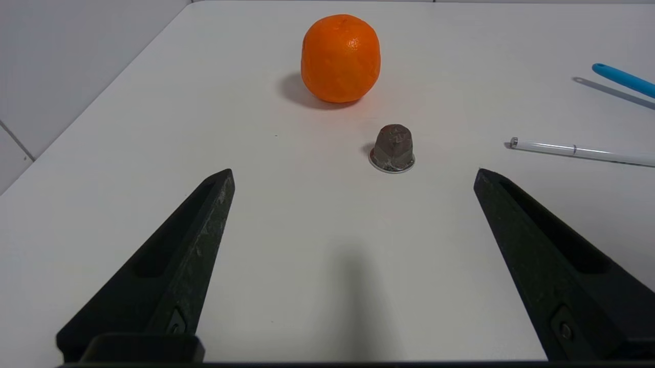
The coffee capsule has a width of 3.7 cm.
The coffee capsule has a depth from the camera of 27.5 cm.
